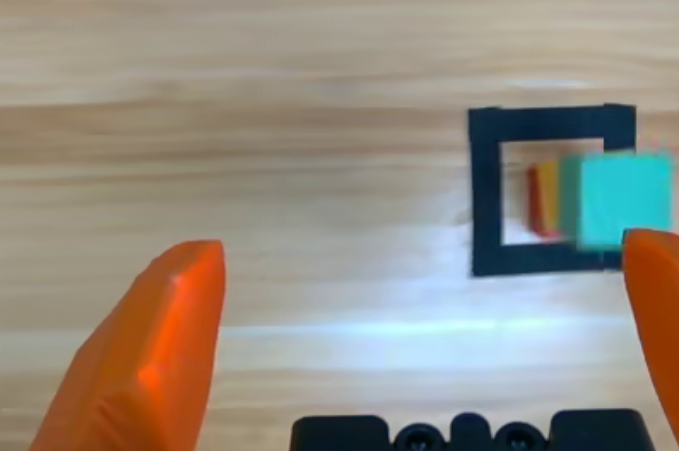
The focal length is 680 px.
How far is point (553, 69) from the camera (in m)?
0.404
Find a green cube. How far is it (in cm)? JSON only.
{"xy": [611, 192], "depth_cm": 31.9}
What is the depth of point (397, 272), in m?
0.414
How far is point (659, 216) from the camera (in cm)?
31.8
